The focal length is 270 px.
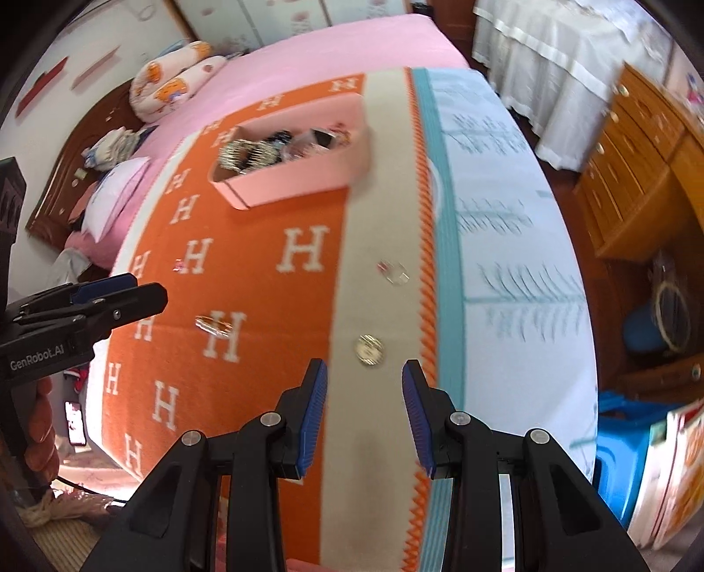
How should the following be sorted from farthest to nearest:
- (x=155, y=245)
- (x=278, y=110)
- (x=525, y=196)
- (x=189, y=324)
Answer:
(x=278, y=110)
(x=155, y=245)
(x=189, y=324)
(x=525, y=196)

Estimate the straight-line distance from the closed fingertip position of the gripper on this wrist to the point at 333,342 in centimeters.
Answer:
7.8

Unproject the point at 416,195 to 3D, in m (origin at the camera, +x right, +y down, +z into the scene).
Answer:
(0.049, -0.101, 0.237)

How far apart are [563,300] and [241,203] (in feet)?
1.107

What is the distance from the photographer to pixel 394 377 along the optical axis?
18.5 centimetres

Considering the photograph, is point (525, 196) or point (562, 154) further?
point (562, 154)

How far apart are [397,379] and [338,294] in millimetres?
82

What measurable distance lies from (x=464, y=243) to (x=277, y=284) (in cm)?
16.6

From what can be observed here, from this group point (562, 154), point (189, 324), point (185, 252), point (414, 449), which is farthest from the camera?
point (562, 154)

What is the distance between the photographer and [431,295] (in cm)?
20.1

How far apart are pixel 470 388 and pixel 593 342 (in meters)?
0.117

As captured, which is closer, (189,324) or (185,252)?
(189,324)

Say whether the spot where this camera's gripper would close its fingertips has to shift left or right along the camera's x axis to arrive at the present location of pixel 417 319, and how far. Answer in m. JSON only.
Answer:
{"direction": "right", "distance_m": 0.039}

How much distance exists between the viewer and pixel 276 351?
21.1 centimetres

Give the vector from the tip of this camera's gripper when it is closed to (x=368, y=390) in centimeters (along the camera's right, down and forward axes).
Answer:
(0.2, 2.6, 5.6)

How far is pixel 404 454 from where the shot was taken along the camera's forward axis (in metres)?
0.164

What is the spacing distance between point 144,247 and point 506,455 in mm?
492

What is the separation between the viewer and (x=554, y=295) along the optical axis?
180 millimetres

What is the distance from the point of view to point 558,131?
2.449 feet

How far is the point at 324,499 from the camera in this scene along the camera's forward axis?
16.1cm

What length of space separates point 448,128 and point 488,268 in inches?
7.71

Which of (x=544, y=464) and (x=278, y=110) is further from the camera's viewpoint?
(x=278, y=110)

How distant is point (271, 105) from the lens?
1.269ft

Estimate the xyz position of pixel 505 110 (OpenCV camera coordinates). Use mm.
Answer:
(200, -271, 270)

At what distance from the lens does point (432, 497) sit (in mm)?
149

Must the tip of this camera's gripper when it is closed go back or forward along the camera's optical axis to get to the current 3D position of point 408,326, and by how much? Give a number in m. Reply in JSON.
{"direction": "forward", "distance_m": 0.067}

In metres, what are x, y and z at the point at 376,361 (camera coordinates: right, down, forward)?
(0.009, 0.043, 0.192)
